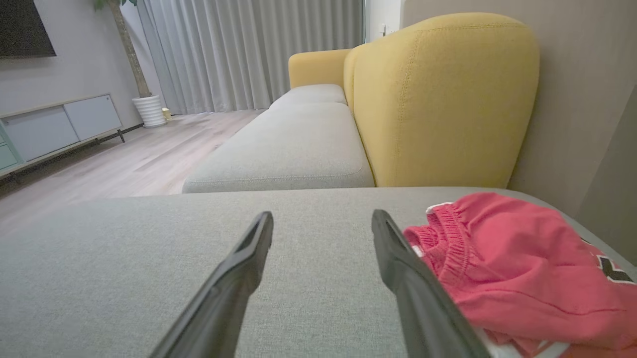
Operator: please estimate depth for the white planter at (149,109)
In mm, please. Roughly is fine. Digits only.
Robot: 3076
Operator: How far is the low cabinet at (54,127) beyond the garment at (517,268) as seen from the camera, in mm? Roughly is fine. Digits only.
Robot: 1666
Operator: Compute the norm of the vector from the garment at (517,268) to the white planter at (149,109). In mm, please. Roughly is fine. Digits only.
Robot: 3895
Operator: The surface at (275,55) to the low cabinet at (54,127), how far, in mm? Roughly is fine. Digits only.
Robot: 2589
Operator: What's the distance to the surface at (193,147) from the camera position, in mm? Roughly is fine. Digits only.
Robot: 2178
Operator: Which of these two is further from the camera: the surface at (480,271), the surface at (149,157)?
Robot: surface at (149,157)
Operator: Camera-to-surface at (275,55) range, in mm? Roughly is fine. Digits only.
Robot: 3404
Operator: How far apart, point to point, are the surface at (376,312) and the surface at (149,157), in mm? Roughly is fine. Digits only.
Robot: 2369
